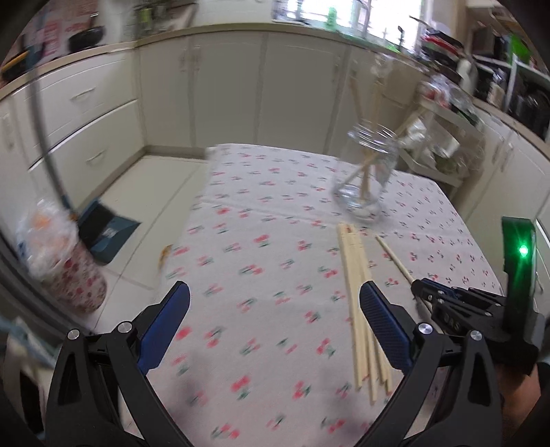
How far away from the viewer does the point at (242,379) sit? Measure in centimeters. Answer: 12.9 cm
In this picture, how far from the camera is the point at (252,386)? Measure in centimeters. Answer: 12.5 cm
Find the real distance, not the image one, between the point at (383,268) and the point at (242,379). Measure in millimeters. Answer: 195 mm
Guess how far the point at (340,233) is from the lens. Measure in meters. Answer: 0.259 m
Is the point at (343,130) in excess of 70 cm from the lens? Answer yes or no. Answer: Yes
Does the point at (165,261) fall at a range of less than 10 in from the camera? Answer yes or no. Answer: Yes
